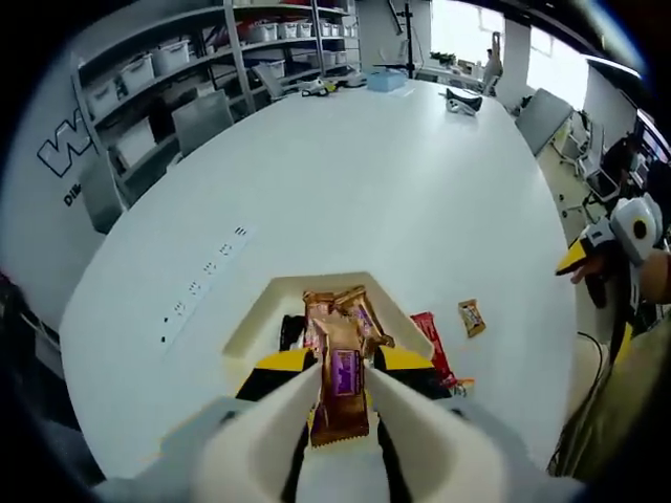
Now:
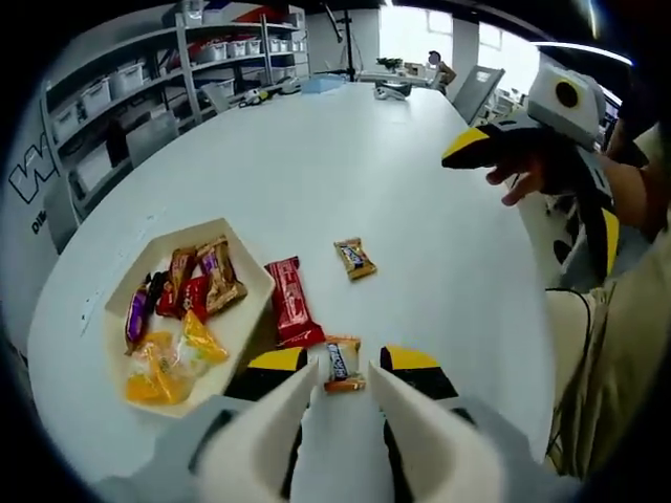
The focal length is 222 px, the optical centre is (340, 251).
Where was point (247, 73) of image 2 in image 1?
[298, 55]
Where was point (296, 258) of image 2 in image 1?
[431, 315]
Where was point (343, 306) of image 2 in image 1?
[463, 356]
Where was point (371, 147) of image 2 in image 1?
[466, 187]
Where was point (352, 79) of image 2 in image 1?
[411, 75]
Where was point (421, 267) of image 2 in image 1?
[510, 326]
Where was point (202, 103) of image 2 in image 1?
[253, 82]
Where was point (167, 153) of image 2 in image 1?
[229, 141]
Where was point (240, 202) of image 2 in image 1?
[359, 239]
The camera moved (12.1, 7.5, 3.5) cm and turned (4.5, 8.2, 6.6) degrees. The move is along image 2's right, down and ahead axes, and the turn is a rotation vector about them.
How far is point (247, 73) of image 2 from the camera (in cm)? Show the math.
Same point in image 1: (298, 55)
Lens distortion: too large to triangulate
Depth ≈ 231.1 cm
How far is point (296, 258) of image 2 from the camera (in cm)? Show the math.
Same point in image 1: (431, 315)
Lens distortion: too large to triangulate
Depth ≈ 20.4 cm
